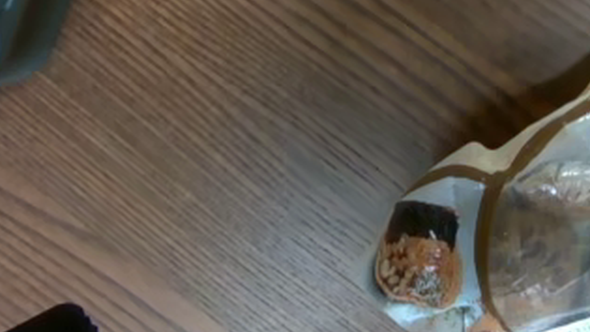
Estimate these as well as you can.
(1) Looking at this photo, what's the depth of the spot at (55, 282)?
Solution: about 30.9 cm
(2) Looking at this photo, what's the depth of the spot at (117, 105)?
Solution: about 27.0 cm
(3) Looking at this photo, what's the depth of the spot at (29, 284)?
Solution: about 31.5 cm
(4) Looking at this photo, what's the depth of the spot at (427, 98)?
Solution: about 21.9 cm
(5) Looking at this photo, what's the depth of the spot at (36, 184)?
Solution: about 29.7 cm
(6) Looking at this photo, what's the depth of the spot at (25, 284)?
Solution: about 31.6 cm
